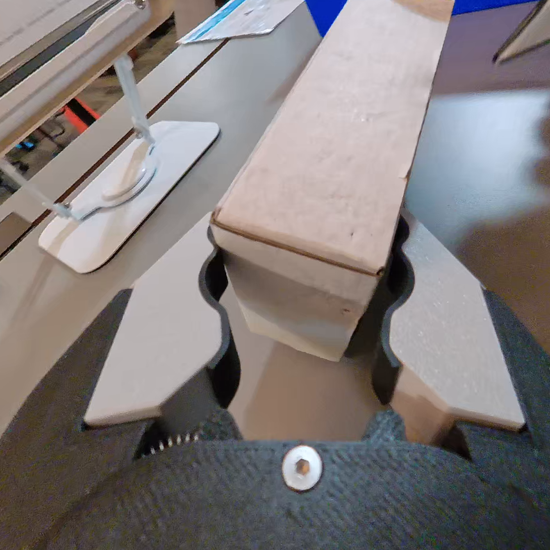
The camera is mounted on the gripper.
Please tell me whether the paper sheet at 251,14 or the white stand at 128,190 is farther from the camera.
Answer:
That's the paper sheet.
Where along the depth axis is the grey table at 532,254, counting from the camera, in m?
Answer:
Around 0.163 m.
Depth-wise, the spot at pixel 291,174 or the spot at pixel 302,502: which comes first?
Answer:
The spot at pixel 302,502 is closer to the camera.
